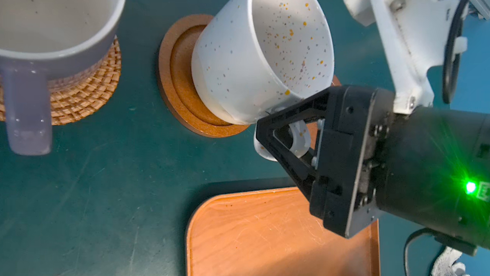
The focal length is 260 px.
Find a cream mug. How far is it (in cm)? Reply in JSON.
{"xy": [255, 43], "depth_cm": 15.0}
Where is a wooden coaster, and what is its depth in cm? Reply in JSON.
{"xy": [179, 84], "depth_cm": 22.1}
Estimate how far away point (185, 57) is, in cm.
22.5
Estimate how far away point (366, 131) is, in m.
0.104
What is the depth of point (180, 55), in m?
0.222
